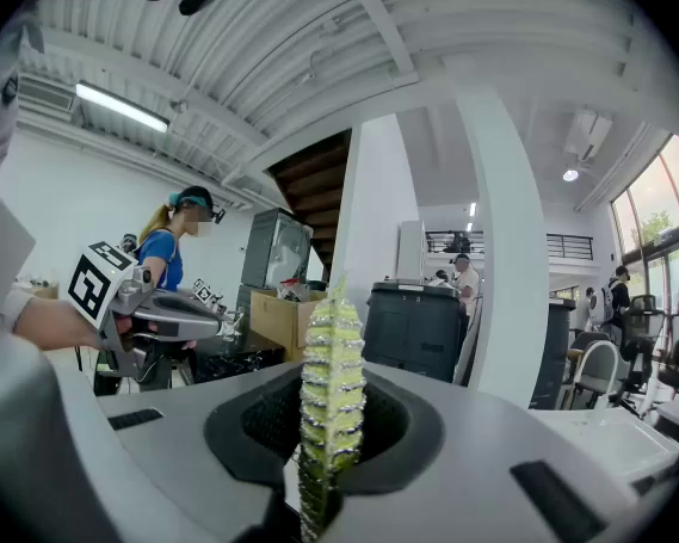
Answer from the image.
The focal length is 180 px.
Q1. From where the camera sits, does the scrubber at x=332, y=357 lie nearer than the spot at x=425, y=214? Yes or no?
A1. yes

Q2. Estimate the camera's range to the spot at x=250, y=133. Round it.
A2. 1.6 m

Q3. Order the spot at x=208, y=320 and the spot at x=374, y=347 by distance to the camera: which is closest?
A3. the spot at x=208, y=320

